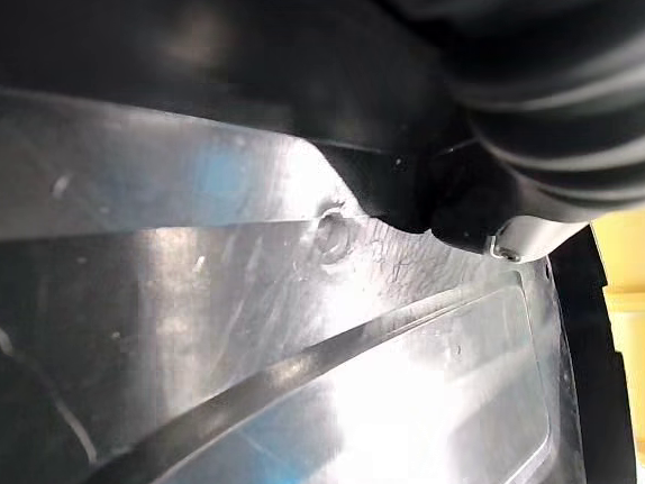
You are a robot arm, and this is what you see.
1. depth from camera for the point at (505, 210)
9.1 centimeters
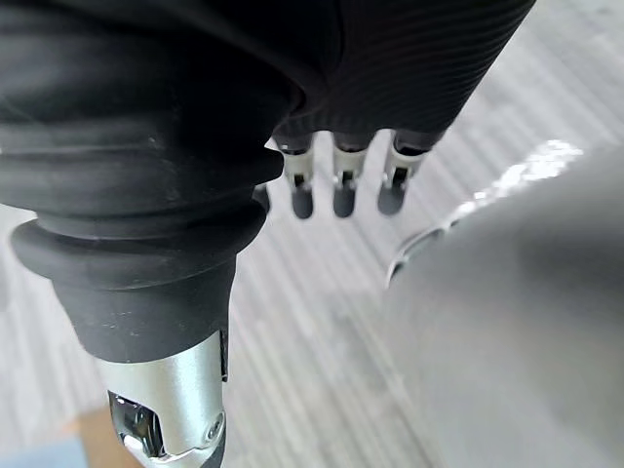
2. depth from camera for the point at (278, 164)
7.6 centimeters
